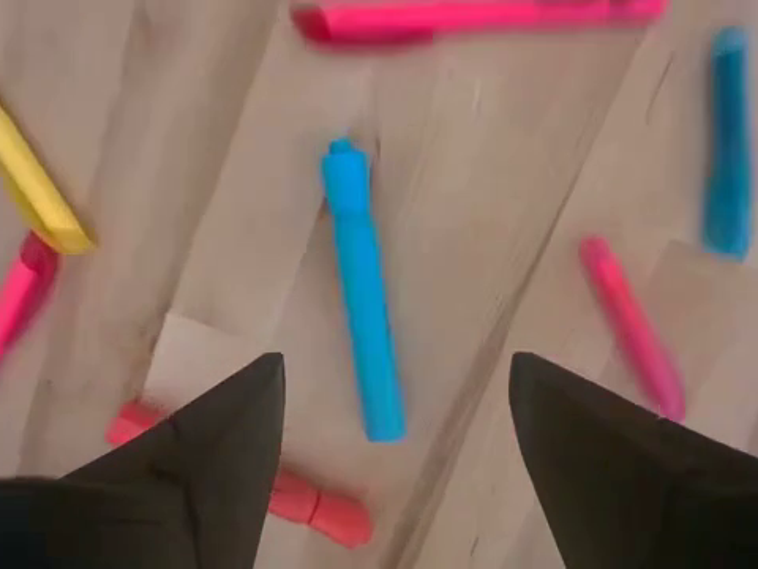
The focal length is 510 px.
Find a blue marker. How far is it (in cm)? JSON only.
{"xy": [365, 301], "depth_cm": 20.2}
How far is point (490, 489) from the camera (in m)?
0.234
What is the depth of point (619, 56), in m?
0.195
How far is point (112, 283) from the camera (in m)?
0.216
